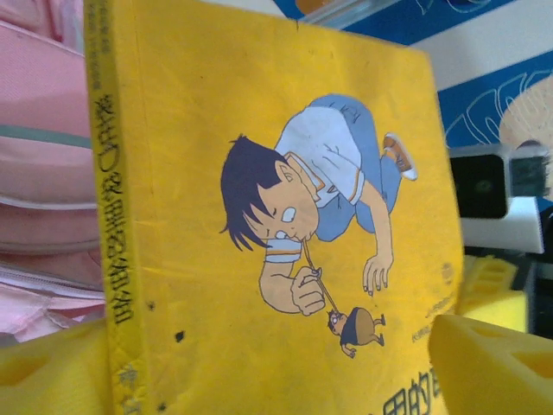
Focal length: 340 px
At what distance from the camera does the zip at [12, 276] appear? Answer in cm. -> Roughly 20.5cm.
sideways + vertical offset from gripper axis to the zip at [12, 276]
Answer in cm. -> Left: 16.3cm / down: 5.5cm.
